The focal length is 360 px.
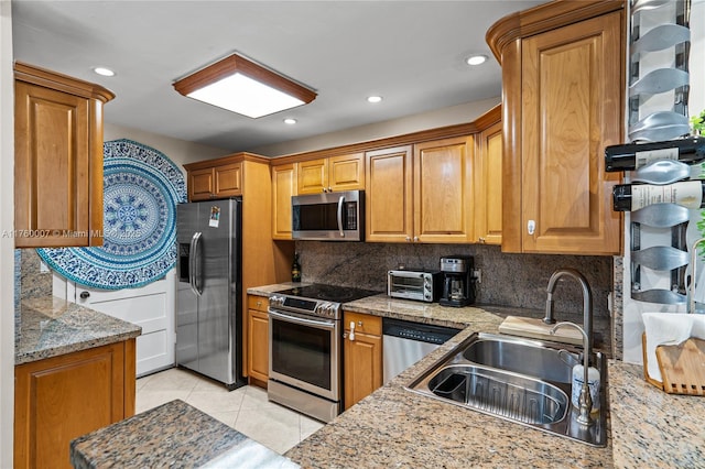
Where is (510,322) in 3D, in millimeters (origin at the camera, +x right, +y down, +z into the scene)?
(861, 477, 1957)

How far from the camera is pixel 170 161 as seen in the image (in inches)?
149

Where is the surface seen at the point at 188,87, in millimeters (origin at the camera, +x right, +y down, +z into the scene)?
(-1060, -953, 2328)

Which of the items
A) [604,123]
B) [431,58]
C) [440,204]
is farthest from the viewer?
[440,204]

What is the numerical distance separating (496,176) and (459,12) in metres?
1.05

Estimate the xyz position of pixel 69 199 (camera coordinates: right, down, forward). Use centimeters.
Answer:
(-149, -18, 189)

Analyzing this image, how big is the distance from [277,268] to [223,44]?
7.54 ft

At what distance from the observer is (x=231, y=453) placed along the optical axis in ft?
2.08

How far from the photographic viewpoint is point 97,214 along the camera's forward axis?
2.00 metres

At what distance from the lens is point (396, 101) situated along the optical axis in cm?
282

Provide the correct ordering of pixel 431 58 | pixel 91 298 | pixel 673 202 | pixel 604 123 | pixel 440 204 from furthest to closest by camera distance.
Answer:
pixel 91 298 > pixel 440 204 > pixel 431 58 > pixel 604 123 > pixel 673 202

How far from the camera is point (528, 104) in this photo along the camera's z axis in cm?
155

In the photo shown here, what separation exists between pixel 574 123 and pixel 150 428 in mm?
1713

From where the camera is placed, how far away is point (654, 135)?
119 cm

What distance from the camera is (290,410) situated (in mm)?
3014

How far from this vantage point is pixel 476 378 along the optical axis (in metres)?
1.49

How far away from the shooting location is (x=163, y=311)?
378 centimetres

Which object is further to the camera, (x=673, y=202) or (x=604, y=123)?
(x=604, y=123)

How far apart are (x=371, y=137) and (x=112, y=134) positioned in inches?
95.3

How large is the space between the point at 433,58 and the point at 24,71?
2.10 metres

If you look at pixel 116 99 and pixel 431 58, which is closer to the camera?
pixel 431 58

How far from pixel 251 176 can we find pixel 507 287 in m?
2.48

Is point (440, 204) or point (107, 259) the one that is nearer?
point (440, 204)
